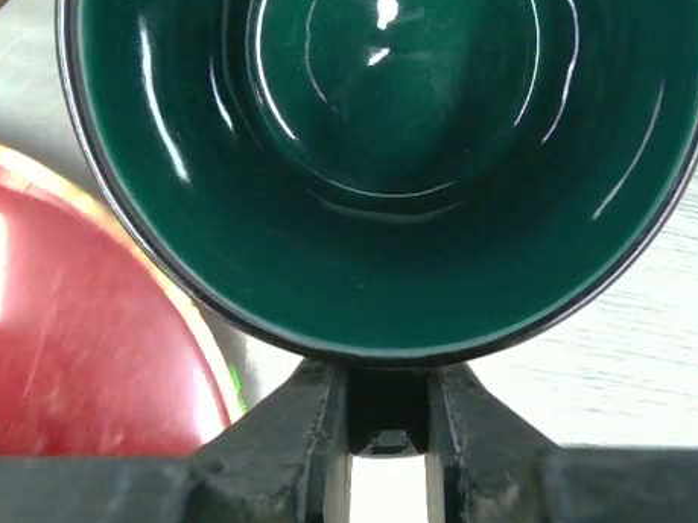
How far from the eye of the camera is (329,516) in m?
0.089

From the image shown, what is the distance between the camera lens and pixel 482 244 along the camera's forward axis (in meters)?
0.122

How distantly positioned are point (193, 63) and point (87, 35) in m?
0.031

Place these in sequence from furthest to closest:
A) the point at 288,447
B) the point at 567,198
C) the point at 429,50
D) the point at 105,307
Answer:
the point at 105,307 > the point at 429,50 > the point at 567,198 > the point at 288,447

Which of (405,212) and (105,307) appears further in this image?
(105,307)

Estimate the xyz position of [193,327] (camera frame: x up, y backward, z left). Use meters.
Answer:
(-0.027, -0.269, 0.061)

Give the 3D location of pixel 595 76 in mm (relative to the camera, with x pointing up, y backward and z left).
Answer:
(35, -120, -46)

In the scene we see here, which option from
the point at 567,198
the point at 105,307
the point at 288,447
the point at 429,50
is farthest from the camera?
the point at 105,307

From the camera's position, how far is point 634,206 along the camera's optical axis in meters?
0.098

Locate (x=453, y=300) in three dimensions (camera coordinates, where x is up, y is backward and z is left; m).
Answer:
(-0.007, -0.110, -0.018)

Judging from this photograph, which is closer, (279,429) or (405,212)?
(279,429)

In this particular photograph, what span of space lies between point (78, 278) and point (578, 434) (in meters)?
0.234

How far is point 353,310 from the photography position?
11.1cm

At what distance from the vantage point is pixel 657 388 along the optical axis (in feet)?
0.980

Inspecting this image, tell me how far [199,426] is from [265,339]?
0.209m

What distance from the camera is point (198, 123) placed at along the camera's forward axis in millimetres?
126

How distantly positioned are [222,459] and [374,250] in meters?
0.061

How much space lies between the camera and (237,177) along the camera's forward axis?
0.131 metres

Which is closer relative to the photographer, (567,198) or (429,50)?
(567,198)

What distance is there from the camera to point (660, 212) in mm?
94

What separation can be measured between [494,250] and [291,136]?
0.174ft

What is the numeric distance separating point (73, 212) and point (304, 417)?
0.220 metres

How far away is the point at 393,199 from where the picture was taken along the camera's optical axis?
14.5cm
